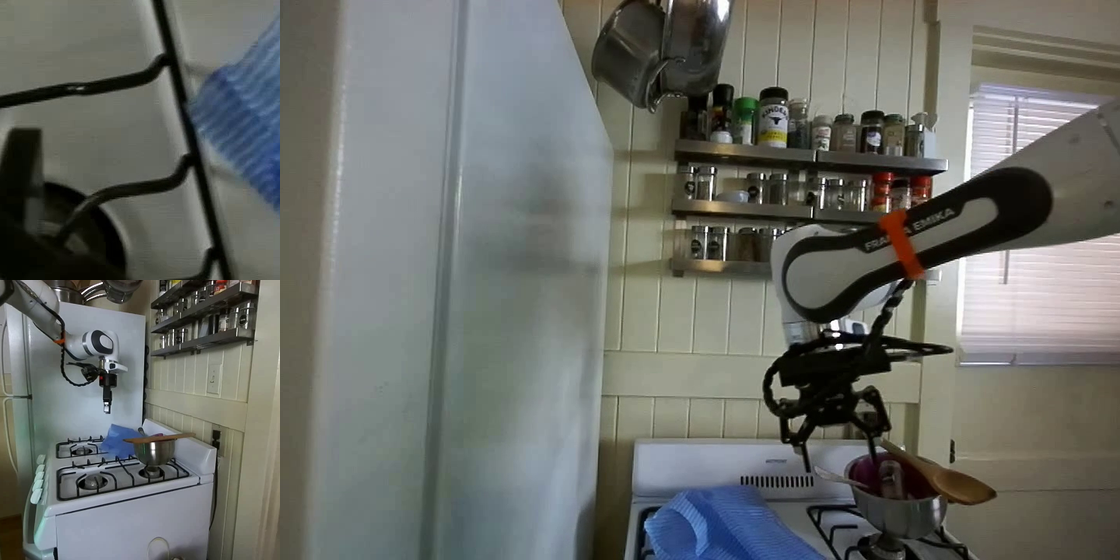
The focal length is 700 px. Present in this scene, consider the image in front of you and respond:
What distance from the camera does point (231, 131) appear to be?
36.5 cm

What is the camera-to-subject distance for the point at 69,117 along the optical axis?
403 mm

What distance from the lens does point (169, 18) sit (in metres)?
0.36

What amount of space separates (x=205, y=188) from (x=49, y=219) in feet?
0.32

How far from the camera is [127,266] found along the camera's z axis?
1.442 feet

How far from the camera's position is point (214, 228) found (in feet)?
1.31

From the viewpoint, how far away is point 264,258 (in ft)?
1.30

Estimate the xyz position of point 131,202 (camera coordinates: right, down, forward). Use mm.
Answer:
(-6, 36, 418)

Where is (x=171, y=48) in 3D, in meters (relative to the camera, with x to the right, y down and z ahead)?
(0.016, -0.048, 0.362)

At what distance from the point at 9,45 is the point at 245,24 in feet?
0.45

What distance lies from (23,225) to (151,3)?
0.827ft

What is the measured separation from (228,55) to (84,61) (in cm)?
8.2

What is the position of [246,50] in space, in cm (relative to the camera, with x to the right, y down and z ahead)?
(5.3, -4.5, 35.4)

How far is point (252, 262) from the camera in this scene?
1.311 ft

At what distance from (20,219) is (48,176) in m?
0.30

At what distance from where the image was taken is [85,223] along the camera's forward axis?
0.42m

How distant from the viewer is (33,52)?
0.39 meters
